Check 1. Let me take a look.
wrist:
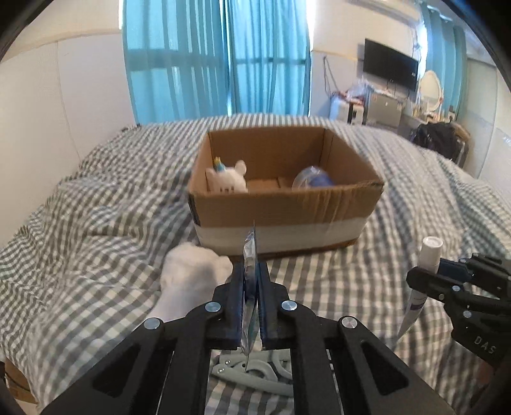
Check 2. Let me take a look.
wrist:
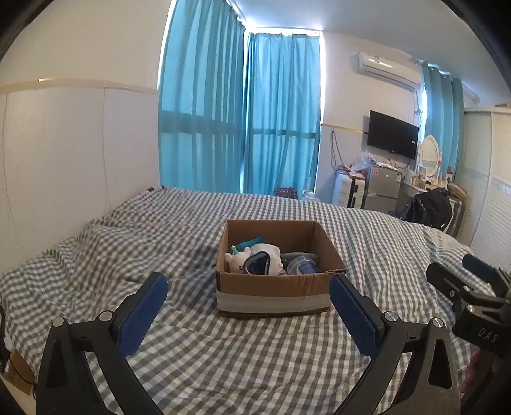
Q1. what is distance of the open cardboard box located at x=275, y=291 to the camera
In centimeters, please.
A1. 28.8 centimetres.

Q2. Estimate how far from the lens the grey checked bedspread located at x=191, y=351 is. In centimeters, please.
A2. 23.8 centimetres.

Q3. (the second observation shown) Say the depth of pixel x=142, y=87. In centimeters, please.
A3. 61.2 centimetres.

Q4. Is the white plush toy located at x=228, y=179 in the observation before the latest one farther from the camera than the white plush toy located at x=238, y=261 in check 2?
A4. No.

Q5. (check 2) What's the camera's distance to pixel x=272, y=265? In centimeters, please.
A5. 35.7 centimetres.

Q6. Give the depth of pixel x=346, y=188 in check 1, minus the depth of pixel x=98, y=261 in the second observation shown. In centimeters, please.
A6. -18.4 centimetres.

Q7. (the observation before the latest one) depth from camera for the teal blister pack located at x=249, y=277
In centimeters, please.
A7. 10.2 centimetres.

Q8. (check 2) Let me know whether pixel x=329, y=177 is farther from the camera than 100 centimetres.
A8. Yes.

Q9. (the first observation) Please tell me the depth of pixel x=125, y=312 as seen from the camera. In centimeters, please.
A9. 15.1 centimetres.

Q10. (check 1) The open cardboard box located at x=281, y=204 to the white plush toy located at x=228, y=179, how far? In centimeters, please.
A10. 9.4 centimetres.

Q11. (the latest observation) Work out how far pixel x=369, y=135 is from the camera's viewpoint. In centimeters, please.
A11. 177.8 centimetres.

